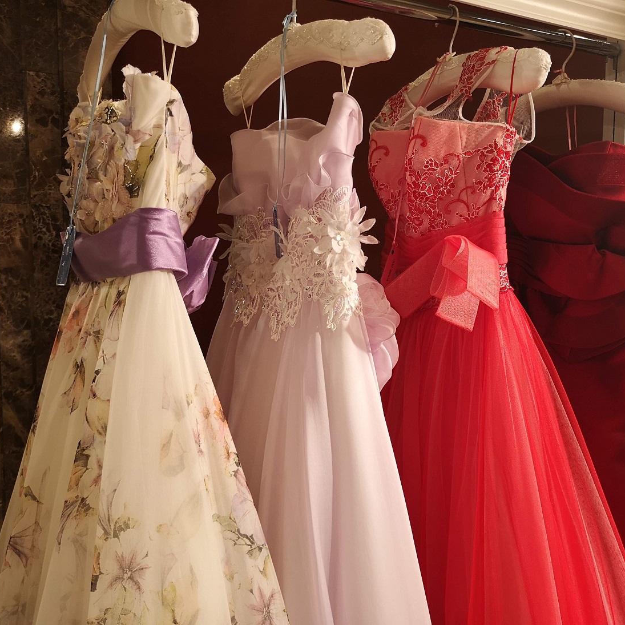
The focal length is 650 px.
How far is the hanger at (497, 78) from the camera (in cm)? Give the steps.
Edges: (408, 86), (550, 66)
Actual span ~ 22.3 cm
Apparent span = sqrt((550 - 408)**2 + (86 - 66)**2) = 143 px
Distance = focal length * actual span / apparent span = 650 * 22.3 / 143 = 101.4 cm
